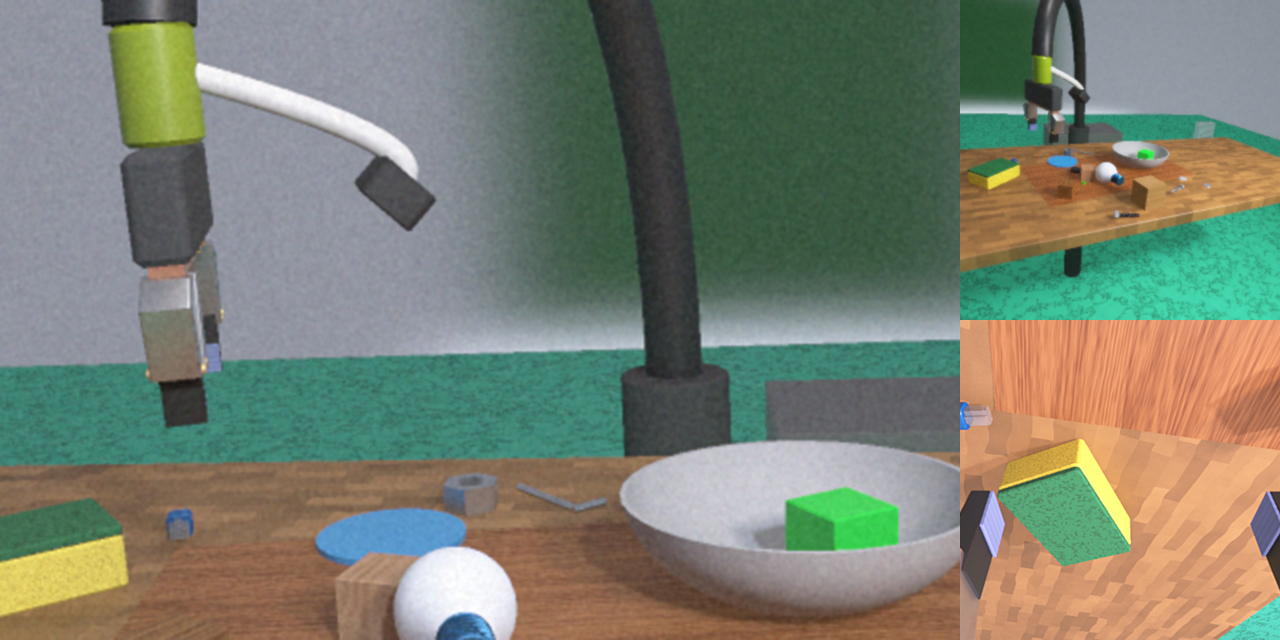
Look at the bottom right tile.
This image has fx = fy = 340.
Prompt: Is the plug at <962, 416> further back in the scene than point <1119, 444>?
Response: no

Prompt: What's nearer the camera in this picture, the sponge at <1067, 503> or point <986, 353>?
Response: point <986, 353>

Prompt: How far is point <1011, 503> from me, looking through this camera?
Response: 25 centimeters

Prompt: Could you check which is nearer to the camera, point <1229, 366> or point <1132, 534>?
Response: point <1229, 366>

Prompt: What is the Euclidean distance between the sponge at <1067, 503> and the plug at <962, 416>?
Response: 9 centimeters

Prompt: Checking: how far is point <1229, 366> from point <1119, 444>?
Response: 9 centimeters

